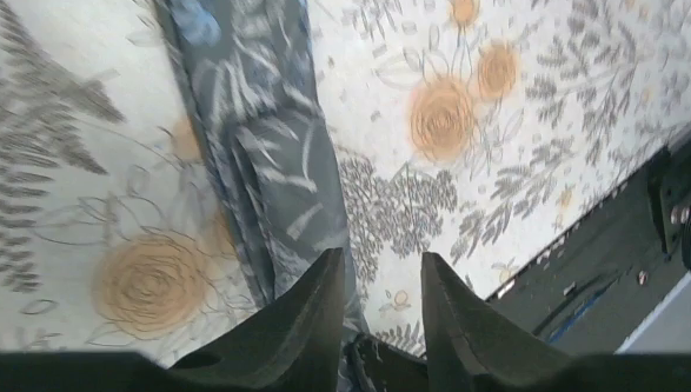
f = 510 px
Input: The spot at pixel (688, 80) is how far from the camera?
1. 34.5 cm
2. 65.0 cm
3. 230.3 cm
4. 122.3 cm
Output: 1.
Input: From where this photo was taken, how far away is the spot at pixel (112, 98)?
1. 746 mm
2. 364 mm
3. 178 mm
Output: 3.
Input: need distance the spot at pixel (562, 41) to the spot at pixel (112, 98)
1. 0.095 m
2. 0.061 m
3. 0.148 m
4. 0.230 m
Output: 4.
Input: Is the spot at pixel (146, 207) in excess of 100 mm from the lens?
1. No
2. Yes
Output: 2.
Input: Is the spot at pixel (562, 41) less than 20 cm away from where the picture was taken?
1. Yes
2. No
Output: 2.
